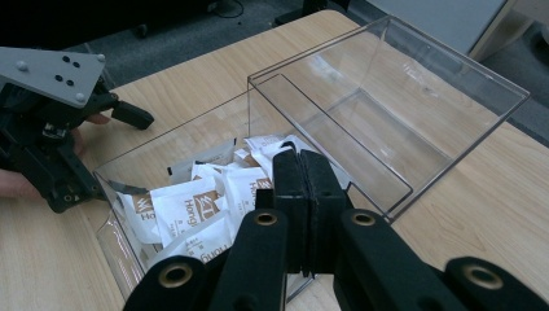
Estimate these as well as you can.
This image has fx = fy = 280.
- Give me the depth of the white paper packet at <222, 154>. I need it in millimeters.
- 263mm.
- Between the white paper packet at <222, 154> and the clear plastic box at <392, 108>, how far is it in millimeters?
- 239mm.
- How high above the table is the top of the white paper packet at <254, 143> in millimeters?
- 56mm.
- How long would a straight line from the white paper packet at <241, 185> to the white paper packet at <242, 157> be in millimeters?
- 43mm.
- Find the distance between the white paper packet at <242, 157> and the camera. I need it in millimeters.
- 262mm.
